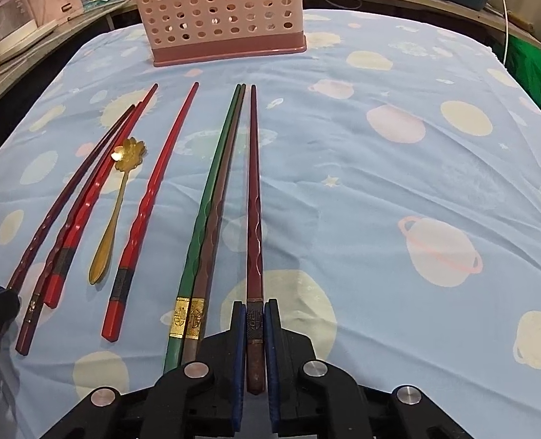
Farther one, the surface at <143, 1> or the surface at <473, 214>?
The surface at <143, 1>
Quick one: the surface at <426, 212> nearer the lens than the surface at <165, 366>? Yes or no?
No
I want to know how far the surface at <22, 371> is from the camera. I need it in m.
0.114 metres
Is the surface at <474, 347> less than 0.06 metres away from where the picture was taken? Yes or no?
No
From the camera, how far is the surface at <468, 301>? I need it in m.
0.126 metres
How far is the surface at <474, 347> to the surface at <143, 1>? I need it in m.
0.415 metres
